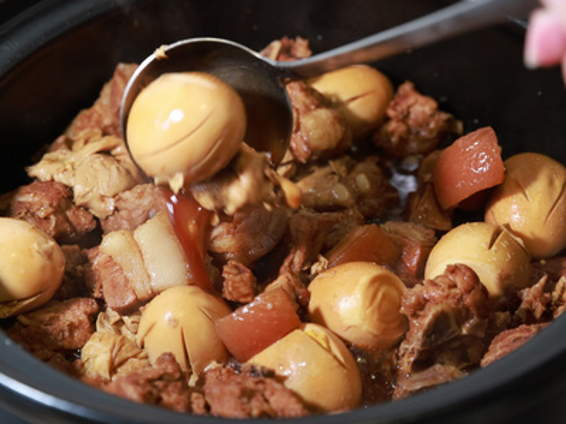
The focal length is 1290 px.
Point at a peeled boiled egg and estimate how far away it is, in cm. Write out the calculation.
Location: (186, 127)
Edge pixels: (133, 159), (238, 95)
Apparent span = √((238 - 133)² + (159 - 95)²) = 123 px
True span ≈ 4.8 cm
Depth = focal length · true span / apparent span = 1290 · 4.8 / 123 = 50.3 cm
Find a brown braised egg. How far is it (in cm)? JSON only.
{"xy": [6, 265], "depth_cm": 52.7}
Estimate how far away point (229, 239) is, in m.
0.557
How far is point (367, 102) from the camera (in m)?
0.630
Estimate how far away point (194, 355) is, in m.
0.516
